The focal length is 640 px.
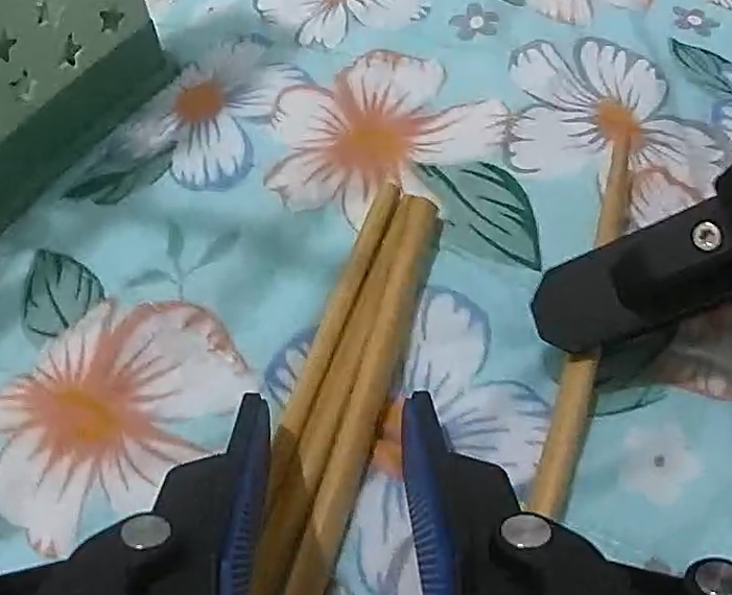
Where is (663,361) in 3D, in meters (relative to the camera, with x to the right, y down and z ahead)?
(0.069, 0.015, 0.137)

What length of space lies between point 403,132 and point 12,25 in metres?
0.117

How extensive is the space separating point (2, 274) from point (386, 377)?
0.367 ft

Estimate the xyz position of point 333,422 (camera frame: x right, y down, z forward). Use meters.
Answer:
(-0.007, 0.026, 0.132)

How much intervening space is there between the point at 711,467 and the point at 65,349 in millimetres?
151

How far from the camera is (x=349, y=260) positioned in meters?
0.154

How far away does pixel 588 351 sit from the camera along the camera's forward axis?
0.132m

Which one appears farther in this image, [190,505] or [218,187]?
[218,187]

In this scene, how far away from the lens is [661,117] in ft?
0.574

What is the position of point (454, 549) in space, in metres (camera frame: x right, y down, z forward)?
(0.012, 0.032, 0.077)

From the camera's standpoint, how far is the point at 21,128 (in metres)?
0.168

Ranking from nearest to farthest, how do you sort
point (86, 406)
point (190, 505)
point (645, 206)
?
1. point (190, 505)
2. point (86, 406)
3. point (645, 206)

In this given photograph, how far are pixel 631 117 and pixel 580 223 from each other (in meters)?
0.046

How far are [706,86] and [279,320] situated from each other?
0.507ft

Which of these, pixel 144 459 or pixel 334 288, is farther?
pixel 334 288

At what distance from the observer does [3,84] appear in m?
0.156

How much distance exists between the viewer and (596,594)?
6.6cm

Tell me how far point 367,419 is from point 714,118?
14.2cm

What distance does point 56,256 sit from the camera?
162 mm

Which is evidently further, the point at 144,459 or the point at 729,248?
the point at 144,459

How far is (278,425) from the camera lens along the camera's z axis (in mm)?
133

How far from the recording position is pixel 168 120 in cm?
18.6

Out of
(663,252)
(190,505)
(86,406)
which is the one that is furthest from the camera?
(86,406)
